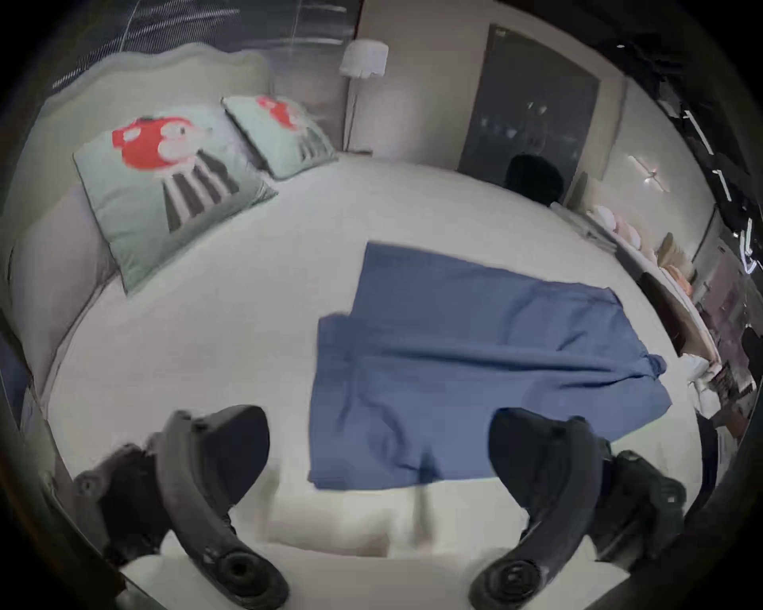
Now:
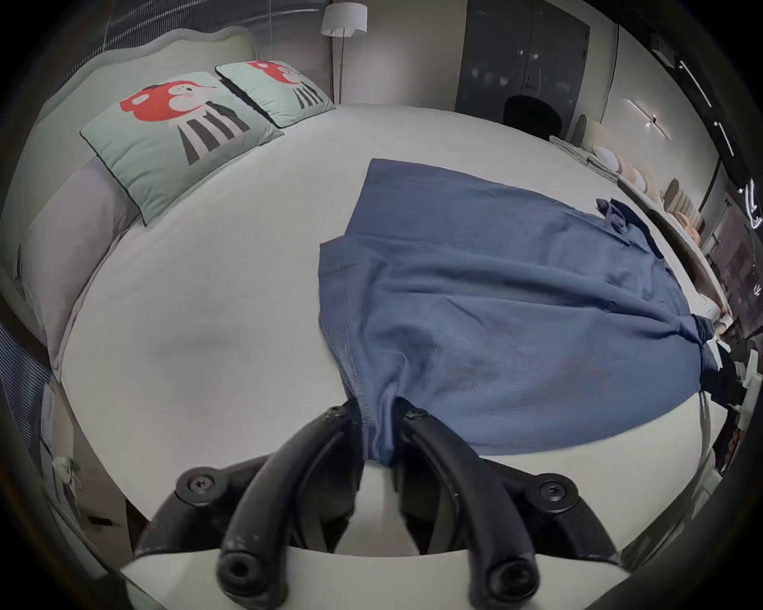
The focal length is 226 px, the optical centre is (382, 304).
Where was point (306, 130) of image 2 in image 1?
[302, 191]
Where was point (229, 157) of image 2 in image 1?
[216, 220]
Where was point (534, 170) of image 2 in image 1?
[534, 269]
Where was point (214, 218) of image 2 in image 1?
[190, 327]
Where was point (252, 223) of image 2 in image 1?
[226, 356]
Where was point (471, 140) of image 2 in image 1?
[472, 224]
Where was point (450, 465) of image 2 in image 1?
on the gripper
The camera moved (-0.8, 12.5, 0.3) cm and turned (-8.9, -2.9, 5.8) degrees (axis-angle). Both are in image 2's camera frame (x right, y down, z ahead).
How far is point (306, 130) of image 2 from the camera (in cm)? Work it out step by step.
Match in image 1: (302, 191)
Lens distortion: too large to triangulate
Estimated depth: about 47.4 cm
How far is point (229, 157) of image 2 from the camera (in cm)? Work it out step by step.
Match in image 1: (216, 220)
Lens distortion: too large to triangulate
Estimated depth: about 33.2 cm
